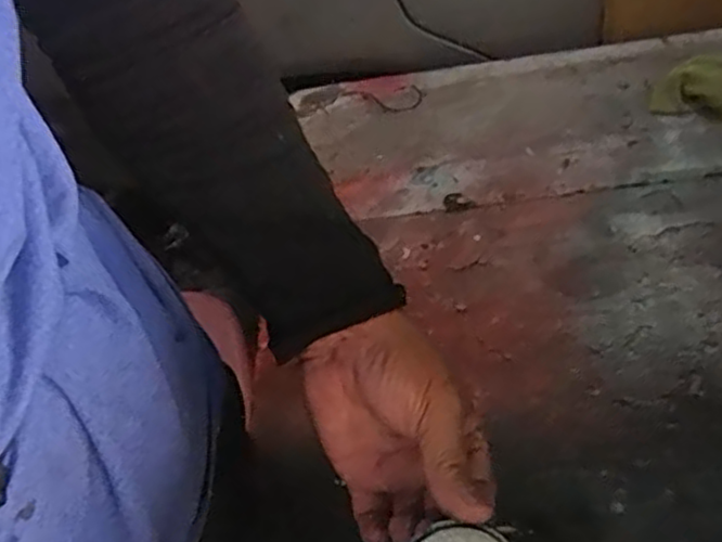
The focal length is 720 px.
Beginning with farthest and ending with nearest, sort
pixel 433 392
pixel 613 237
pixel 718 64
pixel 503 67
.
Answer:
pixel 503 67 > pixel 718 64 > pixel 613 237 > pixel 433 392

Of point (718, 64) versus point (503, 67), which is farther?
point (503, 67)

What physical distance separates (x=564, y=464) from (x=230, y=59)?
33.0 cm

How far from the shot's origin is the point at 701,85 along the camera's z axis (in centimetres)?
64.4

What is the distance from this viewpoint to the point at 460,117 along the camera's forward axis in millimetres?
712

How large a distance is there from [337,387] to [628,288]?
296mm

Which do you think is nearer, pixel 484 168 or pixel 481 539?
pixel 481 539

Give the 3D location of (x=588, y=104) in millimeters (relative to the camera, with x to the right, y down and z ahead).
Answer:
(222, -160, 685)

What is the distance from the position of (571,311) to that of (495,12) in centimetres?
39.5

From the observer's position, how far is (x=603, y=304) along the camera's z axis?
1.800ft

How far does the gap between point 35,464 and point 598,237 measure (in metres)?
0.452

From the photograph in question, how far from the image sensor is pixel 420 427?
0.343 metres

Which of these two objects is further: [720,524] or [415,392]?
[720,524]

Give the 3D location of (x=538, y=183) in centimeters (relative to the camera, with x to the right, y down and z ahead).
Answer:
(16.1, -7.8, 63.7)

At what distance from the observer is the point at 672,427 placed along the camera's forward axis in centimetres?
47.6

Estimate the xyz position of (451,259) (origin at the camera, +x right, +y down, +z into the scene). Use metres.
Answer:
(0.078, -0.009, 0.602)

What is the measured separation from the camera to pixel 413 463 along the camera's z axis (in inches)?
14.62

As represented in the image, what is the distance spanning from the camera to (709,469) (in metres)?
0.456

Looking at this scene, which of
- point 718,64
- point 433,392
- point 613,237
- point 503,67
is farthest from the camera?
point 503,67

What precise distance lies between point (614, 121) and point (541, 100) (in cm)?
7.8

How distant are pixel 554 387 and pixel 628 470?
0.257 ft

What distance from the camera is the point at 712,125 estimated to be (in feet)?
2.077

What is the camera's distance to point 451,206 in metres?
0.636
